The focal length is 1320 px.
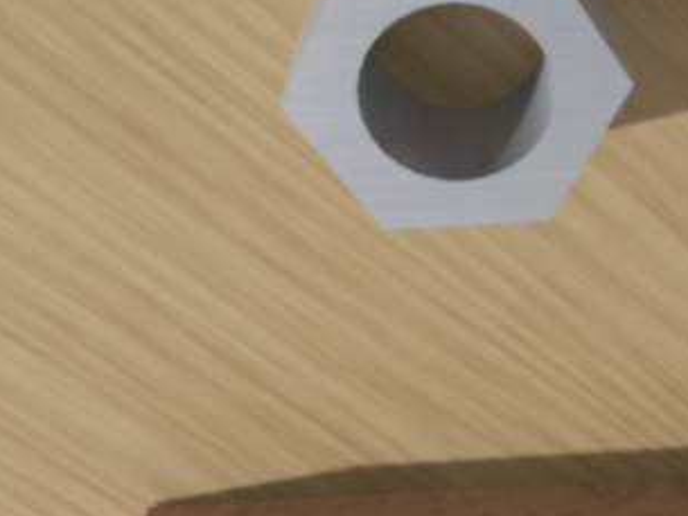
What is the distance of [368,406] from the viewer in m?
0.18

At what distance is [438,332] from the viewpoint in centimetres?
17.6

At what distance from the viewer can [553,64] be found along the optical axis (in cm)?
13.4

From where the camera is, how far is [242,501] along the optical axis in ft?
0.64

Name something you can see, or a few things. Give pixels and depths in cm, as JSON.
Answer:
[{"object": "nut", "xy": [438, 145], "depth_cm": 14.9}]

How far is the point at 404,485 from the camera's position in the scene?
0.19 m

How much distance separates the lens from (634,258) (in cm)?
16.7

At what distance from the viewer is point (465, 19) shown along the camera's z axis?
0.15 meters
